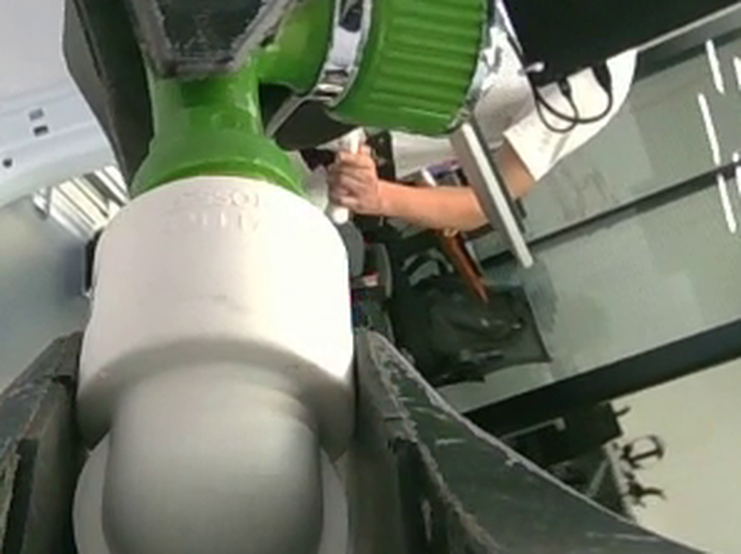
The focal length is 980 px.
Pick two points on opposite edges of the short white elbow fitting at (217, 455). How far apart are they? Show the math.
Physical span ≈ 2.3 cm
Opposite edges: (91, 452), (337, 458)
Span in the image = √((337 − 91)² + (458 − 452)²) = 246 px
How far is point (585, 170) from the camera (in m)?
4.494
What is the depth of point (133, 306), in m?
0.123
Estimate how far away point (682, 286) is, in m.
4.214
